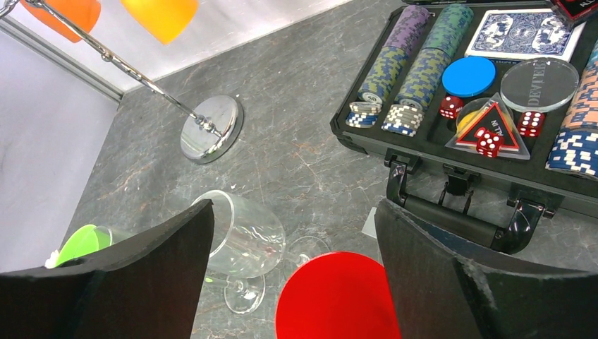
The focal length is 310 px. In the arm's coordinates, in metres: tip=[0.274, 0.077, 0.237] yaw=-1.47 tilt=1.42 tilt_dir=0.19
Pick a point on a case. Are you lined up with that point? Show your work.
Case: at (542, 191)
Going straight down, the gripper lands at: (398, 279)
Offset right in the image: about 0.138 m
Offset up in the image: about 0.051 m
Image right, in the arm's axes = (cos(yaw), sin(yaw)) = (cos(-1.47), sin(-1.47)) = (0.101, -0.995)
Image up, in the arm's axes = (-sin(yaw), cos(yaw)) = (0.995, 0.101)
Move = offset right * image right + offset up * image up = 0.138 * (0.101, -0.995) + 0.051 * (0.995, 0.101) = (0.065, -0.132) m
Target = tip + move = (0.274, 0.077) + (0.065, -0.132) = (0.339, -0.055) m
Length of the move = sqrt(0.065^2 + (-0.132)^2) = 0.147 m
Lined up (within 0.02 m)? 0.147 >= 0.02, so no
